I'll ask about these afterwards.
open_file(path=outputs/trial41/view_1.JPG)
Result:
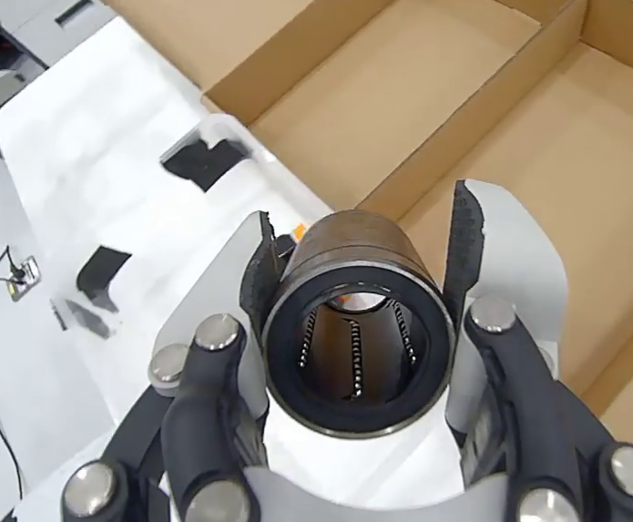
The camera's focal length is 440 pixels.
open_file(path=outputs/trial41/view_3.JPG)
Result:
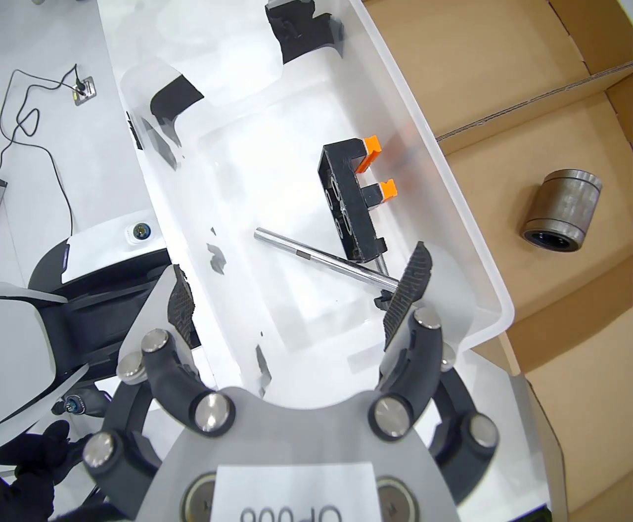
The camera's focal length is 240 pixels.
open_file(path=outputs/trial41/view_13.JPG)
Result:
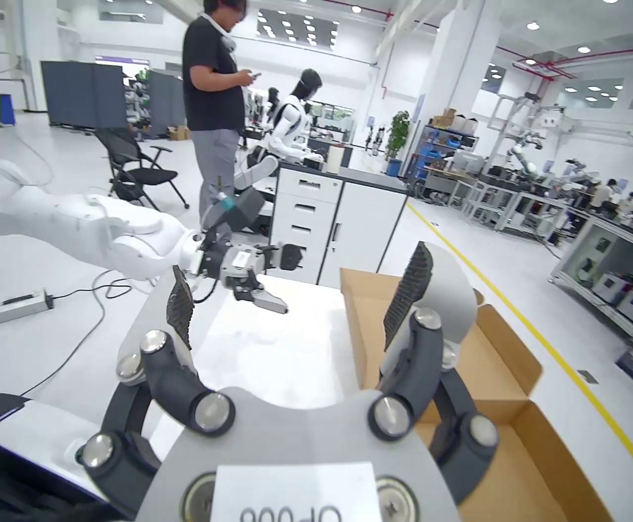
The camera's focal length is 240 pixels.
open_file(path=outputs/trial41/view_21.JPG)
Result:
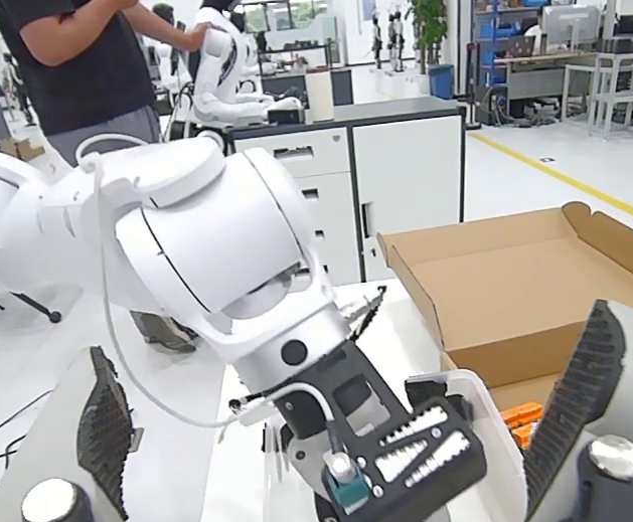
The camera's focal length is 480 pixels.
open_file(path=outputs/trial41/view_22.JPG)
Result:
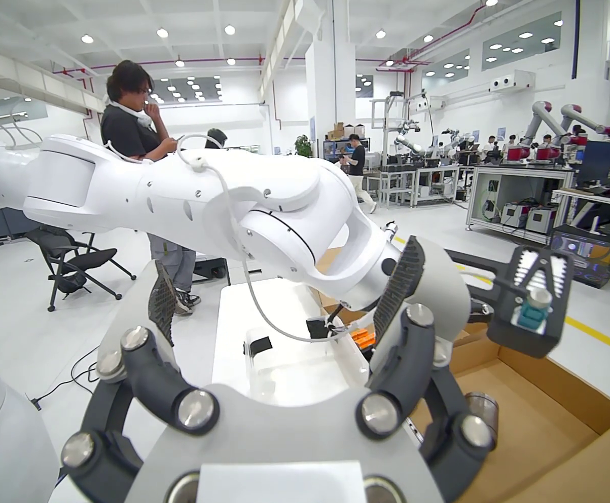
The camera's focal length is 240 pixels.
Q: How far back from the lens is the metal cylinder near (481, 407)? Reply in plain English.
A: Around 0.365 metres.
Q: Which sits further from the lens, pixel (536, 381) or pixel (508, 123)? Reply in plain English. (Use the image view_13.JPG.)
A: My answer is pixel (508, 123).
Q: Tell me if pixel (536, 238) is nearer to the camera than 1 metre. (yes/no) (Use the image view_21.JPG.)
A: Yes.
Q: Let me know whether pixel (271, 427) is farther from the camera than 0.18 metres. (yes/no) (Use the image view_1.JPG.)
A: Yes.
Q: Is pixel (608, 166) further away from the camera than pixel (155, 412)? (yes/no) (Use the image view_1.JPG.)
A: Yes.
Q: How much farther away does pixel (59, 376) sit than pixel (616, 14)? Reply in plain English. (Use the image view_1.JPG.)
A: 1.069 metres behind.
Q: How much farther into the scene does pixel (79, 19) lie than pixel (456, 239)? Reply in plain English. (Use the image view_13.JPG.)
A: Just about 1.563 metres.
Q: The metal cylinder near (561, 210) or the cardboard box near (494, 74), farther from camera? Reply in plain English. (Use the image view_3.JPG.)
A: The cardboard box, by depth.
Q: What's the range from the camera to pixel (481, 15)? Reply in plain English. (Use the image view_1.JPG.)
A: Its depth is about 0.440 metres.
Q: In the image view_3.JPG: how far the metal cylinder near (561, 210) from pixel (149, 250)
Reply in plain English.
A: Looks like 0.773 metres.
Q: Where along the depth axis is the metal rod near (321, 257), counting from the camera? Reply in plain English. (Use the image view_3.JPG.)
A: Looks like 0.256 metres.
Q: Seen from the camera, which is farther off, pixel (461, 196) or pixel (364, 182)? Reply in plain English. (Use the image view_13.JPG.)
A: That's pixel (461, 196).
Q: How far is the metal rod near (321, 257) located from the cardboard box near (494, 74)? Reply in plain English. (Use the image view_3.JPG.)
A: They're about 0.299 metres apart.
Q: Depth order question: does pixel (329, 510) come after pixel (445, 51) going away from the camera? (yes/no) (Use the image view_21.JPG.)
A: No.
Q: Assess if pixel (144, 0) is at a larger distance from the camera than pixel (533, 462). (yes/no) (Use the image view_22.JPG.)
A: Yes.
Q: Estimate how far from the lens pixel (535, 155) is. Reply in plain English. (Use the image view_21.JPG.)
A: Approximately 4.136 metres.
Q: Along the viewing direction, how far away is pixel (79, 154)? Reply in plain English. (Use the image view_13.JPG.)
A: Roughly 3.344 metres.
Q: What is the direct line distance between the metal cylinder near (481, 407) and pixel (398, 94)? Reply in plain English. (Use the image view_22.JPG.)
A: ~6.114 metres
